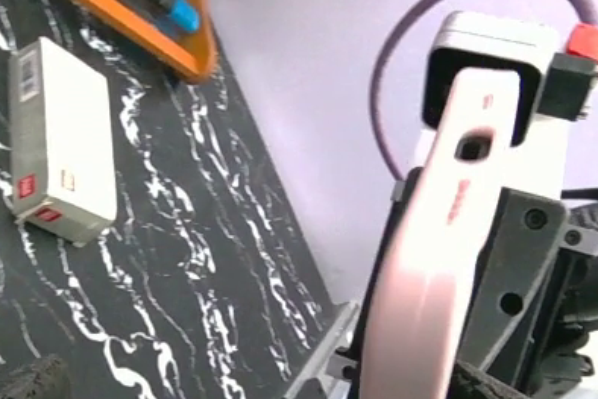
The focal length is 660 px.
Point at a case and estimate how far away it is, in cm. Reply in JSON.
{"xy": [412, 360], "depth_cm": 9.8}
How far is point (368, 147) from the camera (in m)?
0.738
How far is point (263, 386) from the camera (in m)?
0.583
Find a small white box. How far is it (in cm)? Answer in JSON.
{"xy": [66, 143], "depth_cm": 39.0}
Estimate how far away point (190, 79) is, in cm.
59.8
